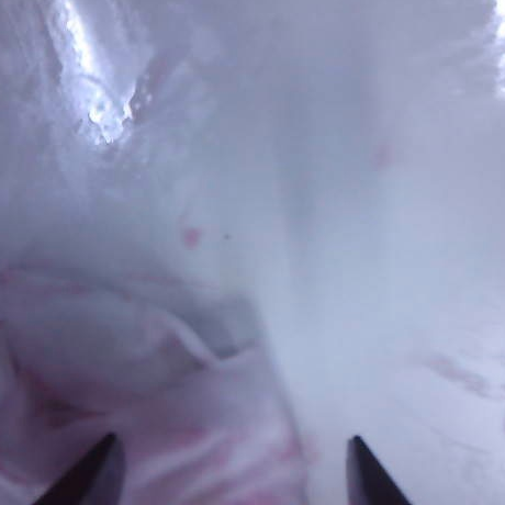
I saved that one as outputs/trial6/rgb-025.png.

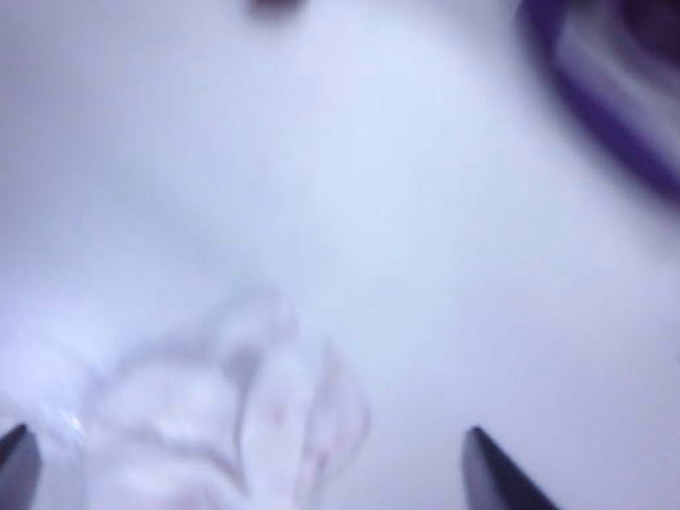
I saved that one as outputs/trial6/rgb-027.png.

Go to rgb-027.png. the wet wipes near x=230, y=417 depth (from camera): 203 millimeters
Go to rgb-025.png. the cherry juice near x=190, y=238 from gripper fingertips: 63 millimeters
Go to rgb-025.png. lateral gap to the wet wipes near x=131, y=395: Left 33 millimeters
